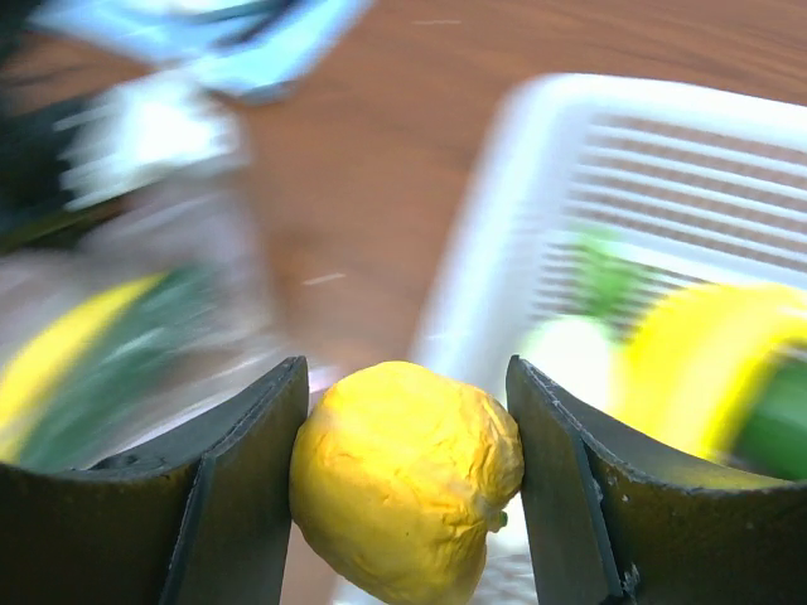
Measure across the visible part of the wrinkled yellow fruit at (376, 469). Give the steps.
True size ≈ 5.2 cm
Opposite edges: (298, 434), (502, 527)
Size in pixels = √((502 − 298)² + (527 − 434)²) = 224 px
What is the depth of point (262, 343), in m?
0.334
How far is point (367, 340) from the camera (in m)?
0.331
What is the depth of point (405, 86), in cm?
42.0
